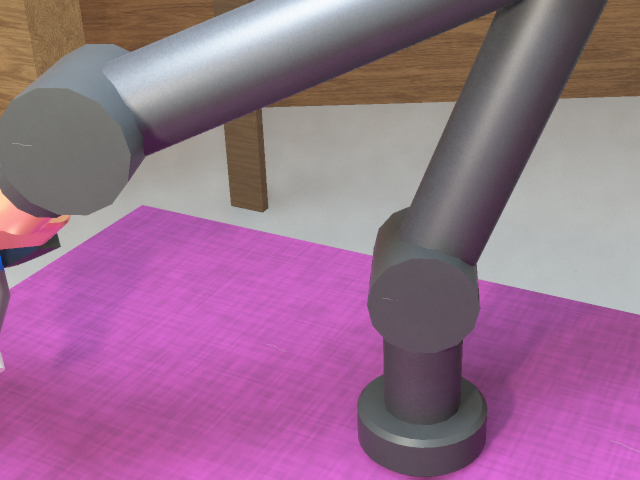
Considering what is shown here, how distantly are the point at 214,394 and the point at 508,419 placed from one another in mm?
245

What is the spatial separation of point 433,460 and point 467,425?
0.036 metres

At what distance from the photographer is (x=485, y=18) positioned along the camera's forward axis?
12.311 feet

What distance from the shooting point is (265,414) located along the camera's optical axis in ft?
2.558

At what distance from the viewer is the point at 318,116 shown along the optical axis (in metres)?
3.819

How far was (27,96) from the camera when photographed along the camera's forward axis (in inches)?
19.89

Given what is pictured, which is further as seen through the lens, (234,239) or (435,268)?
(234,239)

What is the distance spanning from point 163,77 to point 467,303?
0.835 ft

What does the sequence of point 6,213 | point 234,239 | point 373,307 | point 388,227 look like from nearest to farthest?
point 6,213, point 373,307, point 388,227, point 234,239

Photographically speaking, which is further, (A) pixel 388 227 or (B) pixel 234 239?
(B) pixel 234 239

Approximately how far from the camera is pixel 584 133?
3.551 metres

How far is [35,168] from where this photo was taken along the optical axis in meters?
0.525

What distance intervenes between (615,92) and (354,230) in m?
1.576

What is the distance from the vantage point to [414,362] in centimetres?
68.1

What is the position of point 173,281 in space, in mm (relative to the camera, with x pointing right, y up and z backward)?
(-151, -43, -980)

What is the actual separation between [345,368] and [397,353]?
155mm

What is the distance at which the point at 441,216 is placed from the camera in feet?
2.058

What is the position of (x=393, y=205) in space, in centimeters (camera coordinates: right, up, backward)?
(23.7, 11.1, -306.2)

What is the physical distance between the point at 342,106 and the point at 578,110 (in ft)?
3.097

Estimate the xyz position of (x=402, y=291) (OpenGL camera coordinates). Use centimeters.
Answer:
(5.6, -3.5, -64.0)

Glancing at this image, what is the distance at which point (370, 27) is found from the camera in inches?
20.87

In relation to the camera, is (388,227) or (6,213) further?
(388,227)

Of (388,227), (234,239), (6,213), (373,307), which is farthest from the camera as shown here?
(234,239)
